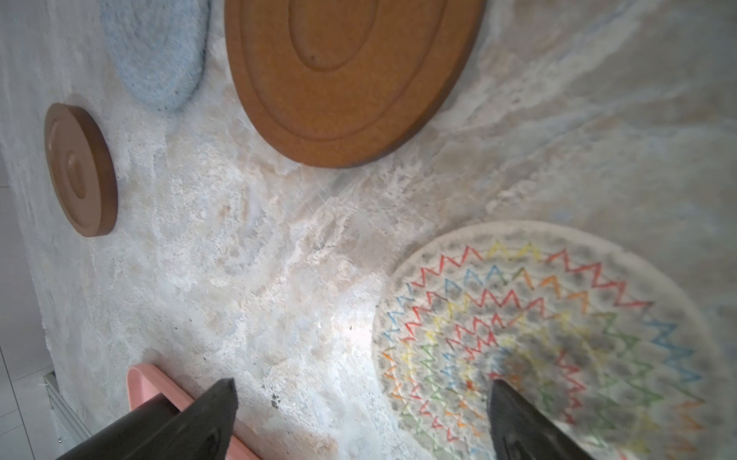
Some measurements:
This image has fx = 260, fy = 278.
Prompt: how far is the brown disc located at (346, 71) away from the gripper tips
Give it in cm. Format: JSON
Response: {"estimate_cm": 11.5}

